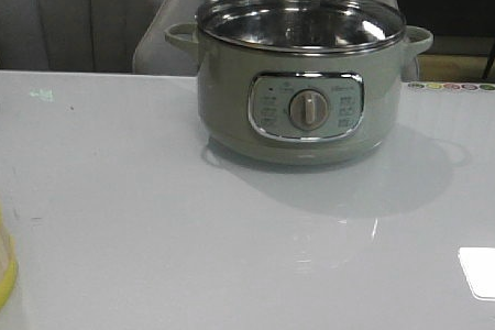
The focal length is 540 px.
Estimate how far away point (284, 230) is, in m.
0.52
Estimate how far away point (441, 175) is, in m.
0.62
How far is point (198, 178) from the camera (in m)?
0.60
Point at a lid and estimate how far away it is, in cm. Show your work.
Pixel: (255, 19)
Edge pixels: (198, 21), (404, 24)
Size in the image = √((404 - 198)² + (24 - 21)²) = 206 px
Physical size ≈ 22.7 cm
Distance from the camera = focal length · physical size / size in the image = 540 · 22.7 / 206 = 59.5 cm
